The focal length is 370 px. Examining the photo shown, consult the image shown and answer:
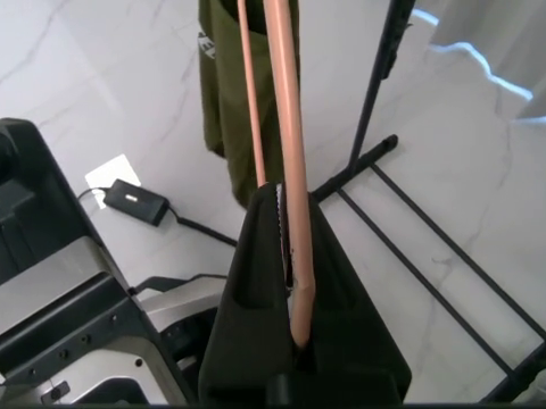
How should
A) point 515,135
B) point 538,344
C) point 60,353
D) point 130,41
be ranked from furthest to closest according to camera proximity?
1. point 130,41
2. point 515,135
3. point 538,344
4. point 60,353

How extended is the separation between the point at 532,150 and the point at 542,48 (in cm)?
31.3

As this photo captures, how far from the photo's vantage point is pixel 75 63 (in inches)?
57.03

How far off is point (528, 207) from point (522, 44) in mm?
520

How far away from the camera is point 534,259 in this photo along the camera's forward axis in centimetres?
111.4

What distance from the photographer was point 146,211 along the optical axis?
115.7 cm

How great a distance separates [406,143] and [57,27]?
1516 mm

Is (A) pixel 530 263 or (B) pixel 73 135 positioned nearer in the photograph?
(A) pixel 530 263

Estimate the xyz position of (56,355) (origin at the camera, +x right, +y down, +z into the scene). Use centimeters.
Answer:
(-22.7, 15.8, 36.8)

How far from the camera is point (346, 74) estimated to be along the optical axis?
1397 millimetres

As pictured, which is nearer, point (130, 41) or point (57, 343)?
point (57, 343)

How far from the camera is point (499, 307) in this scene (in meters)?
1.07

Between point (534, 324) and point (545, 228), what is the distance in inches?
11.58

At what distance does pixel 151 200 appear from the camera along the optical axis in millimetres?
1168

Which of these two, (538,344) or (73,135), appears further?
(73,135)

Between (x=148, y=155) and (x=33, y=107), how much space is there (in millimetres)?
536

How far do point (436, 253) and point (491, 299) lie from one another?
0.614ft

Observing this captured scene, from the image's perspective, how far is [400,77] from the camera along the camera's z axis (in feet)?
4.52

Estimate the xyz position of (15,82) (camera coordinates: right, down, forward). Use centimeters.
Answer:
(-104.7, -49.8, 141.4)

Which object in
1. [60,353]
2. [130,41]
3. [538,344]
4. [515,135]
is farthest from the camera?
[130,41]

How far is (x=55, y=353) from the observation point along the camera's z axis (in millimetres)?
369

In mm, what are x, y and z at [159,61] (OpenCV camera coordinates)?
(-459, -576, 1453)

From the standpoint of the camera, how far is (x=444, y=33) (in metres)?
1.37
